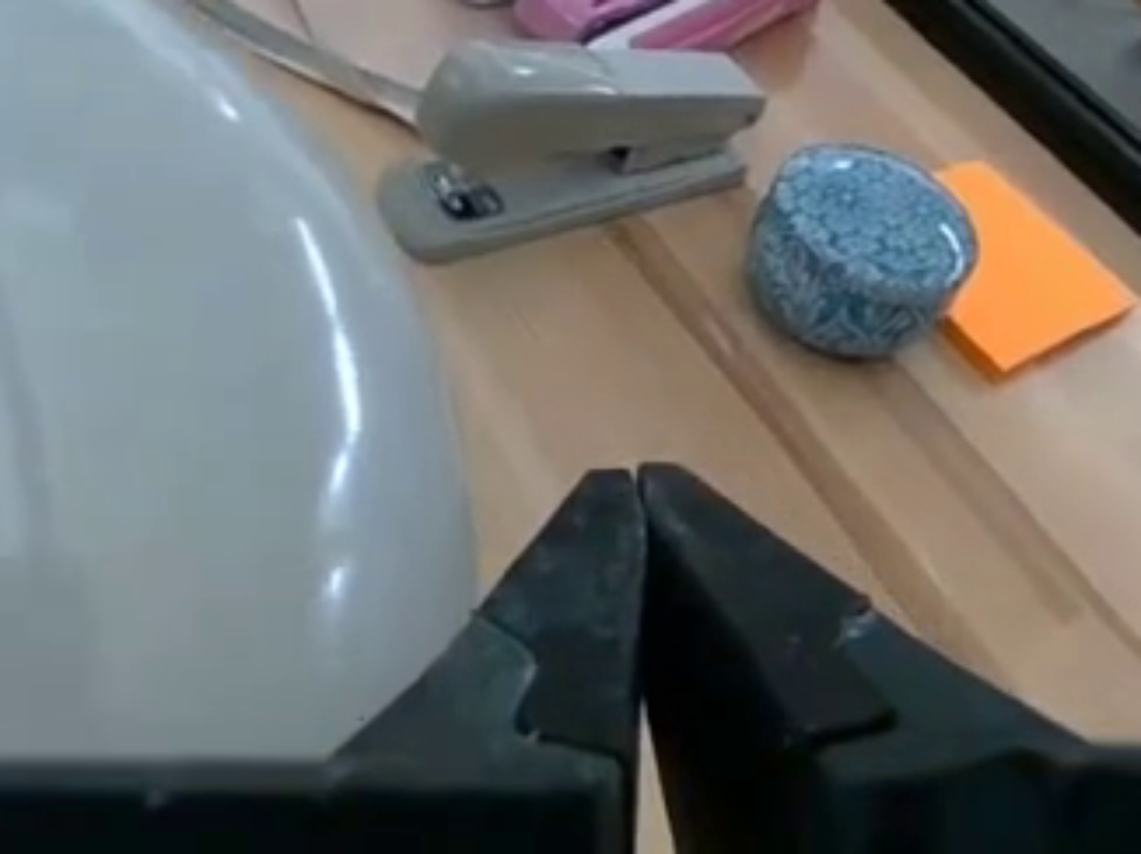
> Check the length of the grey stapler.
~4.5 inches
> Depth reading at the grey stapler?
~12.6 inches
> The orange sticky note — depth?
~14.3 inches
